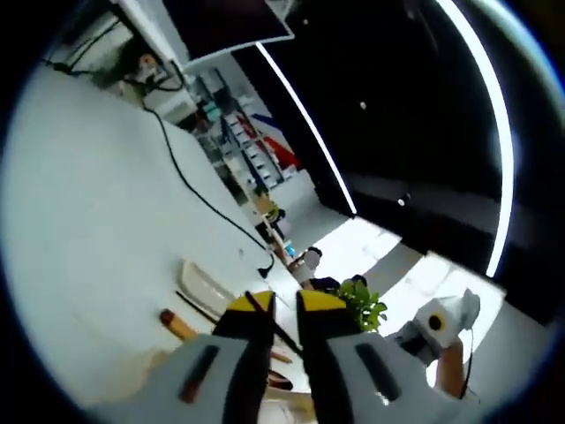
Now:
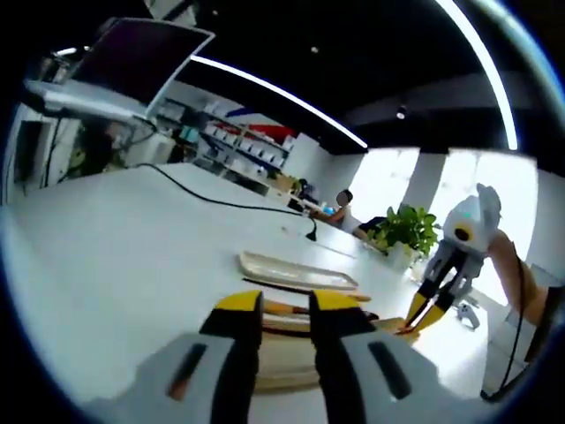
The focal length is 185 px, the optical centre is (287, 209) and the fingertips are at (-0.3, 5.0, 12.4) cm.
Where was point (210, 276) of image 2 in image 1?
[147, 275]
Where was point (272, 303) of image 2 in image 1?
[186, 328]
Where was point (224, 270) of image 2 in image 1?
[165, 276]
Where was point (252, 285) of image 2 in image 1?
[182, 302]
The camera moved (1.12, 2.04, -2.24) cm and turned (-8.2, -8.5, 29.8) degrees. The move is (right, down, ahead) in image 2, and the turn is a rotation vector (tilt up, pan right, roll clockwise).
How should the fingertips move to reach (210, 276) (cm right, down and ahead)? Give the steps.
Match in image 1: (147, 275)
Lens distortion: too large to triangulate
Depth ≈ 16.5 cm
Right of the camera ≈ -7.7 cm
Down from the camera ≈ 6.7 cm
From the fingertips = (right, down, depth) − fingertips = (-7.7, 6.7, 16.5) − (-0.3, 5.0, 12.4) = (-7.4, 1.7, 4.1) cm
Is that point where the fingertips would close? no
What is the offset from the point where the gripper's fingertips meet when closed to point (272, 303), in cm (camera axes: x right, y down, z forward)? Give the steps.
Match in image 1: (186, 328)
Lens distortion: too large to triangulate
Depth ≈ 16.2 cm
Right of the camera ≈ -1.4 cm
Down from the camera ≈ 9.1 cm
From the fingertips = (right, down, depth) − fingertips = (-1.4, 9.1, 16.2) − (-0.3, 5.0, 12.4) = (-1.1, 4.1, 3.8) cm
Is that point where the fingertips would close? no
